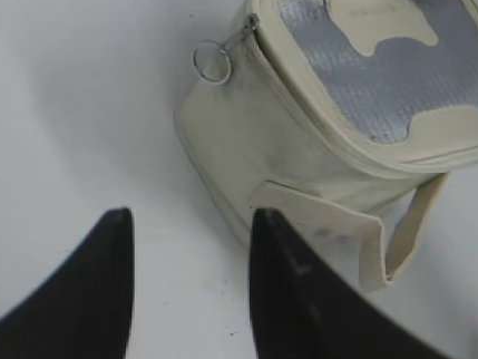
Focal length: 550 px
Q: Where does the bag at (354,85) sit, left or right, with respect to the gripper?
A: Measured against the claw, the bag lies right.
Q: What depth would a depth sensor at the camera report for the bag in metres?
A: The bag sits 0.324 m from the camera.
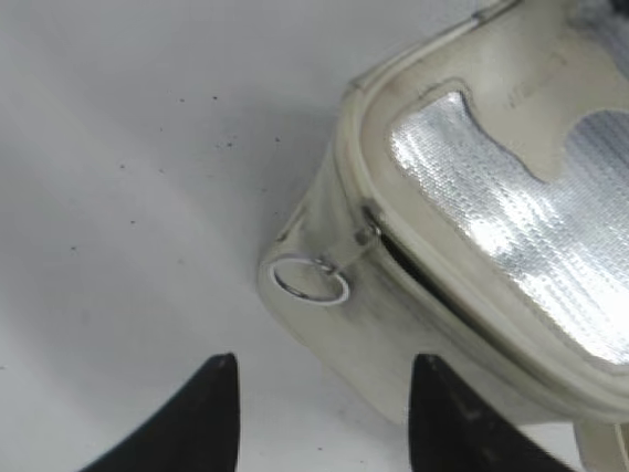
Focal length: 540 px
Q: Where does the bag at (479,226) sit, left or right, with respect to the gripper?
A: Measured against the claw, the bag lies right.
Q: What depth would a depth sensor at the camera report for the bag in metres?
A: The bag sits 0.190 m from the camera.
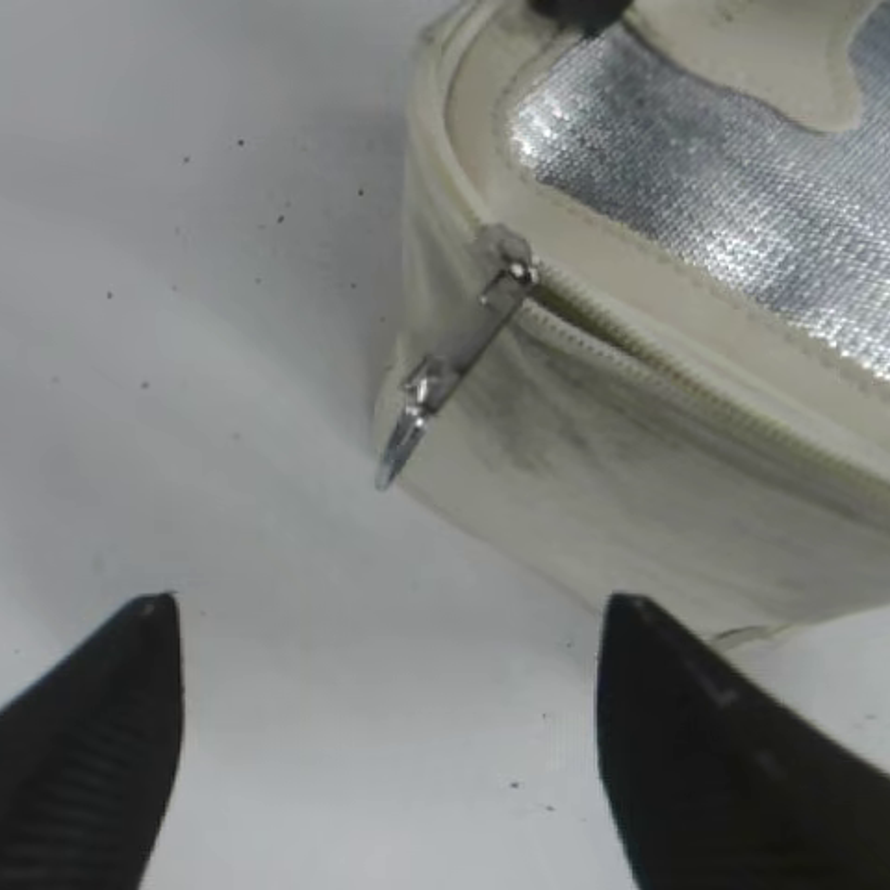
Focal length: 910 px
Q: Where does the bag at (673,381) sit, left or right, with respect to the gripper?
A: Measured against the claw, the bag lies right.
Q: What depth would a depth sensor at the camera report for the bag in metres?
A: The bag sits 0.152 m from the camera.
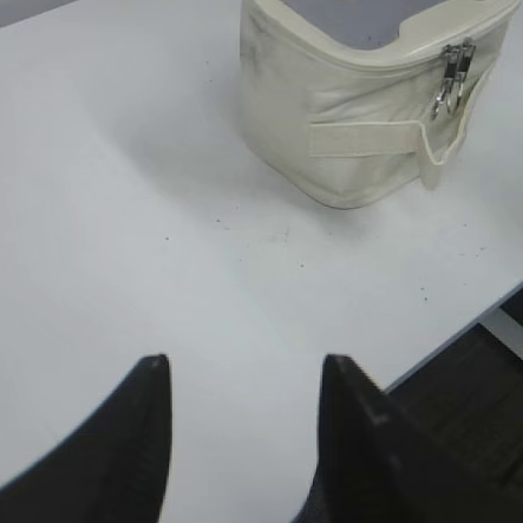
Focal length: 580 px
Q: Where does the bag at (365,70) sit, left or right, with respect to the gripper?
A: Measured against the claw, the bag lies right.
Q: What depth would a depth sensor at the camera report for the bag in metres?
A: The bag sits 0.375 m from the camera.
